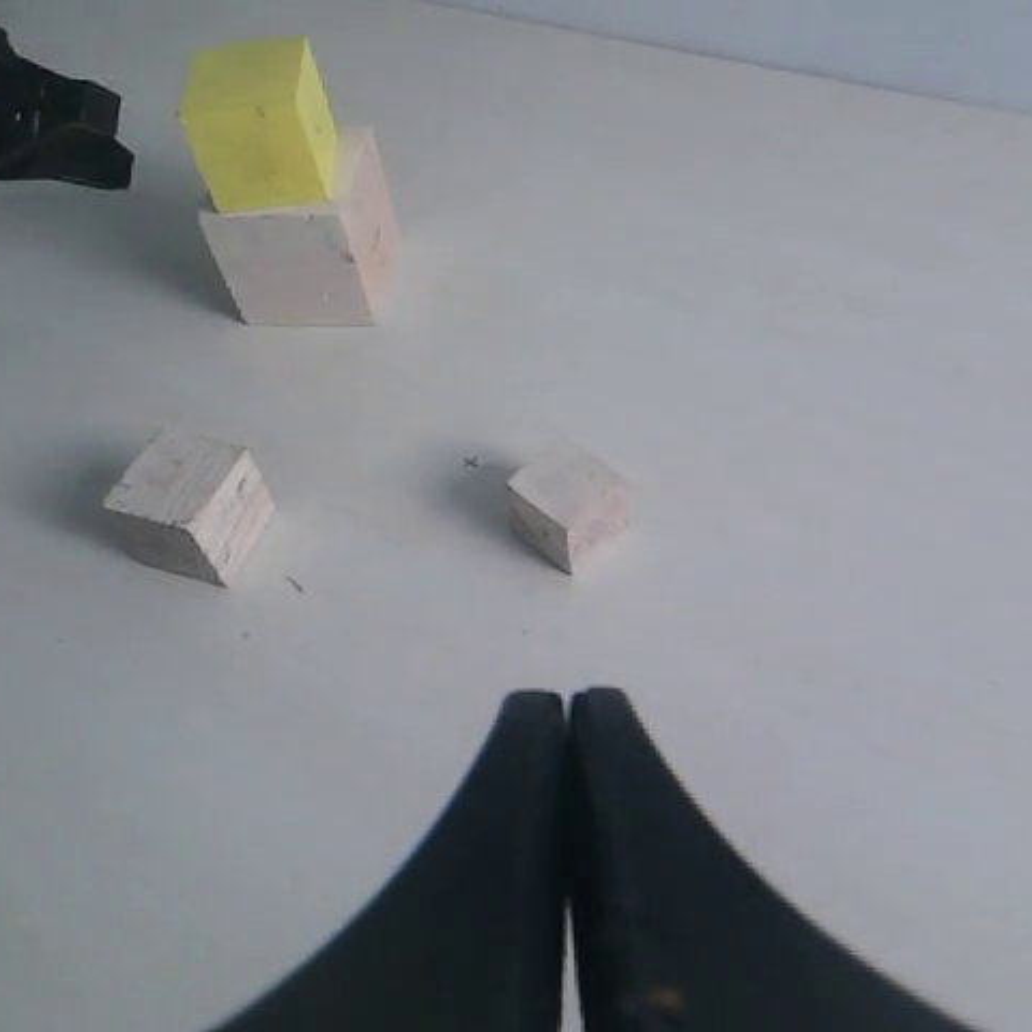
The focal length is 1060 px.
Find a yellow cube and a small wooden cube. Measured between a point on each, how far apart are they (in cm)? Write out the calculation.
Yellow cube: at (252, 112), depth ≈ 51.8 cm
Small wooden cube: at (192, 506), depth ≈ 47.8 cm
Difference in the image plane ≈ 19.1 cm
Depth difference = 51.8 − 47.8 = 4.0 cm
Distance = √(difference in the image plane² + depth difference²) = √(19.1² + 4.0²) = 19.5 cm
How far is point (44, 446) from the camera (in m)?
0.580
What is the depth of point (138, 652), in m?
0.492
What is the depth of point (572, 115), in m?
0.719
